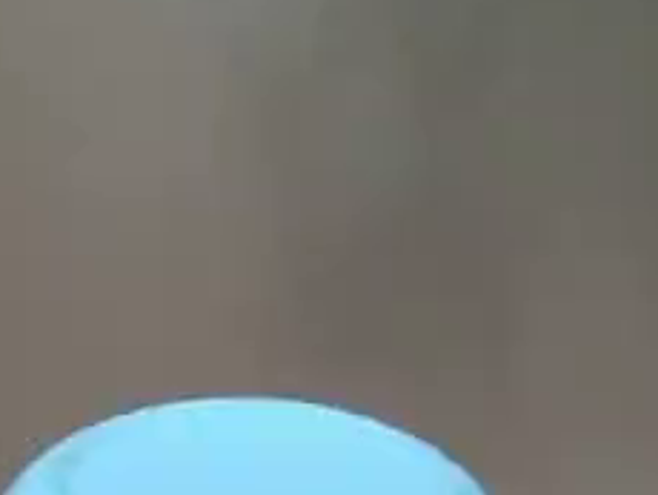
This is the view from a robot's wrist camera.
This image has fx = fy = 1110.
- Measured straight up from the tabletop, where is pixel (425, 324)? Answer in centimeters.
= 0.0
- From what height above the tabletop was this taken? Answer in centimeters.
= 36.9
